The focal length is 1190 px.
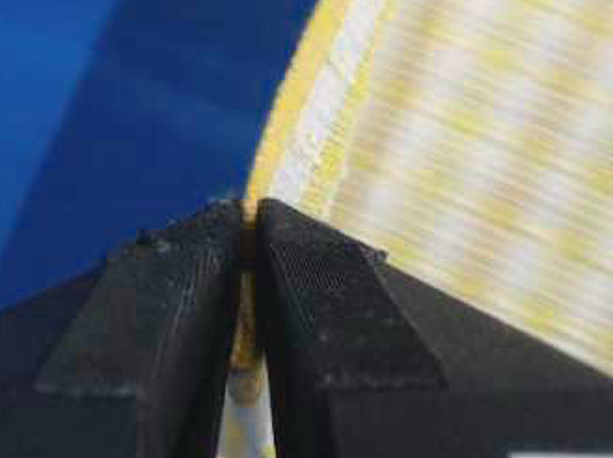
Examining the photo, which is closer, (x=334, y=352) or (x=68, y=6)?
(x=334, y=352)

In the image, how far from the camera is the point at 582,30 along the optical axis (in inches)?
8.27

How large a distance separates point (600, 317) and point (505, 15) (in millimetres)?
55

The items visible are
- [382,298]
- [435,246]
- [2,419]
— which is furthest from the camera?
[435,246]

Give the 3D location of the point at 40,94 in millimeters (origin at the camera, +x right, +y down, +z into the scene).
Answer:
(-46, -23, 202)

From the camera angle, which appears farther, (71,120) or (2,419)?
(71,120)

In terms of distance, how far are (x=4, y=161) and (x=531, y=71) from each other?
0.092 meters

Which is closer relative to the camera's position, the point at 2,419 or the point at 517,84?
the point at 2,419

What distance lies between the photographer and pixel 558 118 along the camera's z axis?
0.676 ft

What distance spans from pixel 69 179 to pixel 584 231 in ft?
0.285

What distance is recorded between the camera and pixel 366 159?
0.202m

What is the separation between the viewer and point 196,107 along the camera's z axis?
203 mm

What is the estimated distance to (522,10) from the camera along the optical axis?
0.691 ft

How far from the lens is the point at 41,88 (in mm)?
202

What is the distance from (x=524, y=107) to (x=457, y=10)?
0.021m

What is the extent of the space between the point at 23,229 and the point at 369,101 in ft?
0.207

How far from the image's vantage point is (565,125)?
20.6 cm

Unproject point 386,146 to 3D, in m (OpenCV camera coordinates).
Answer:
(0.014, -0.014, 0.203)

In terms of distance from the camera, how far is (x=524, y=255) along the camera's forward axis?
0.200 meters

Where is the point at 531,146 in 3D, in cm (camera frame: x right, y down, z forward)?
(3.8, -1.4, 20.5)

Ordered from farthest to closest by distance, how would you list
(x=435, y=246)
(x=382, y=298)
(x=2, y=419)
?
1. (x=435, y=246)
2. (x=382, y=298)
3. (x=2, y=419)

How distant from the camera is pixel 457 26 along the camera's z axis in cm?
20.9
